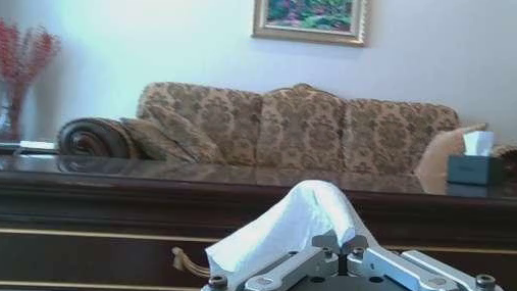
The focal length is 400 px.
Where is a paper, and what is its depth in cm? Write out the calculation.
Pixel: (479, 142)
Edges: (465, 143), (493, 143)
Span in pixels = 493 - 465 = 28 px
Real span: about 7.7 cm
Distance from the camera = focal length * real span / span in pixels = 400 * 7.7 / 28 = 110.0 cm
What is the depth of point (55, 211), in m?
0.682
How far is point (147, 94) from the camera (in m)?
2.411
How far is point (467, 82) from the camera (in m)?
2.866
